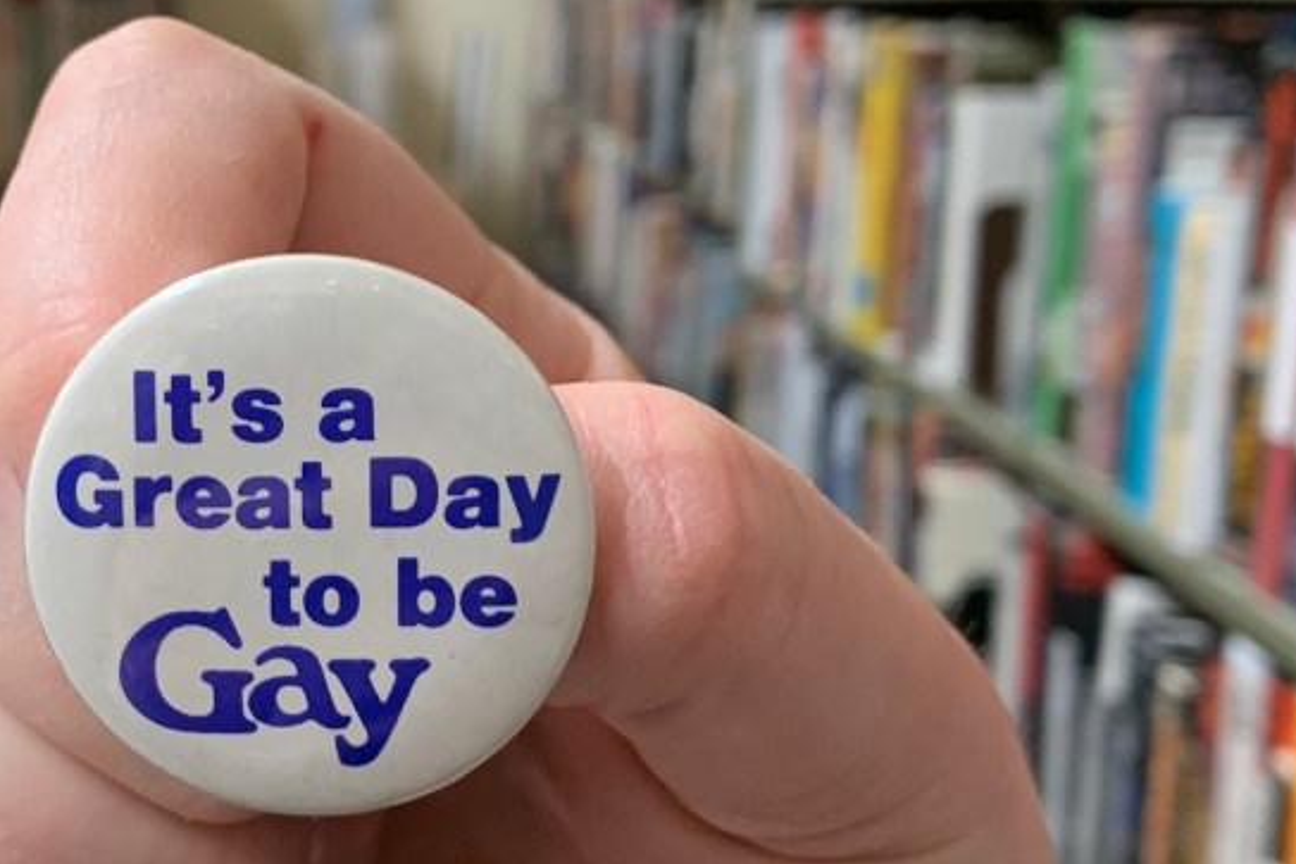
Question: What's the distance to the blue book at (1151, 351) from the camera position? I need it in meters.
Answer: 1.6 m

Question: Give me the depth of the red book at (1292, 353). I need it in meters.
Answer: 1.4 m

